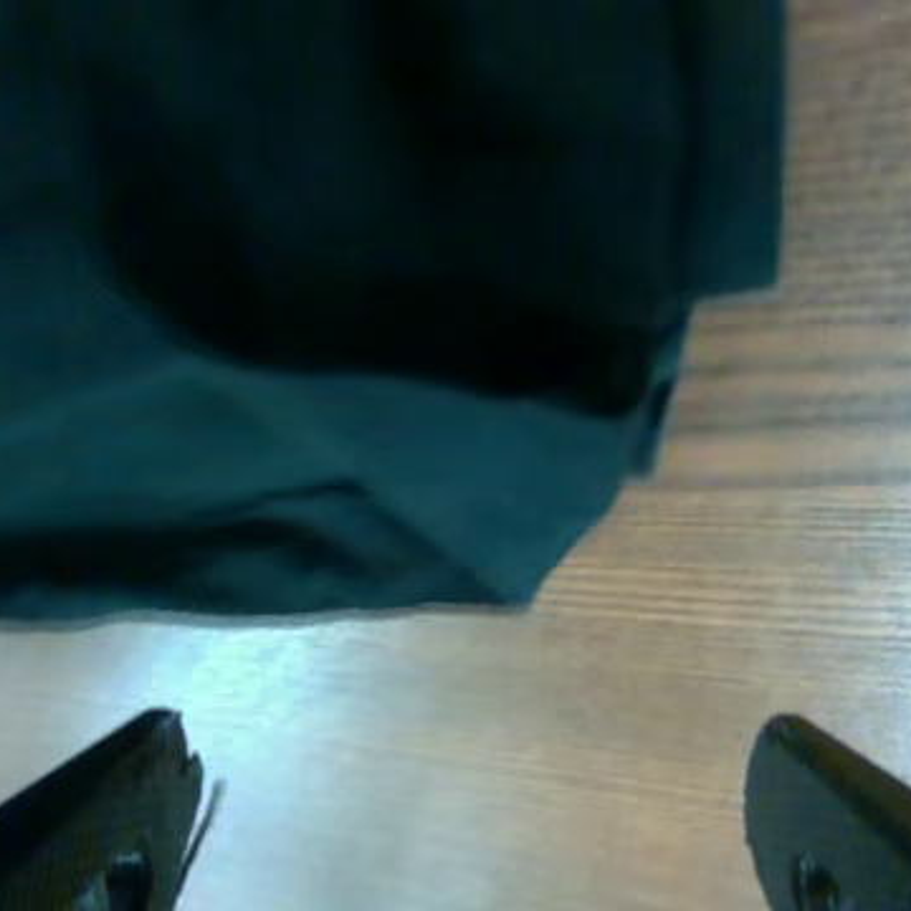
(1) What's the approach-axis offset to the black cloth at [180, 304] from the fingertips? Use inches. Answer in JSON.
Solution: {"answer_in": 3.3}
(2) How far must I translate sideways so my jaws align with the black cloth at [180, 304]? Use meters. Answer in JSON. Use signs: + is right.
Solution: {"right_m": -0.056}
